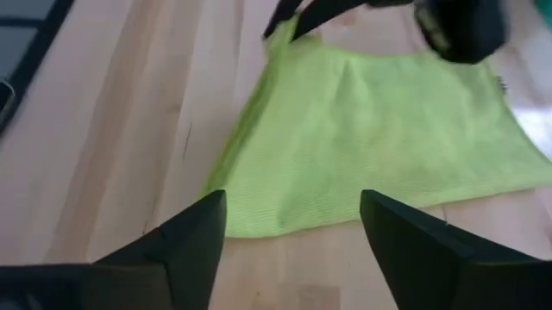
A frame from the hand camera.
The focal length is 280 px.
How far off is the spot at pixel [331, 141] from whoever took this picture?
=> 24.3 centimetres
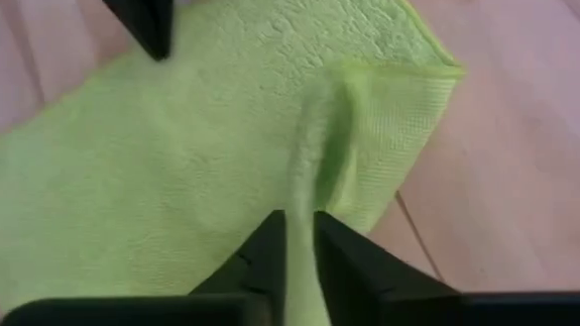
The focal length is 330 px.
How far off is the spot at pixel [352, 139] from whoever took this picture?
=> 17.0 centimetres
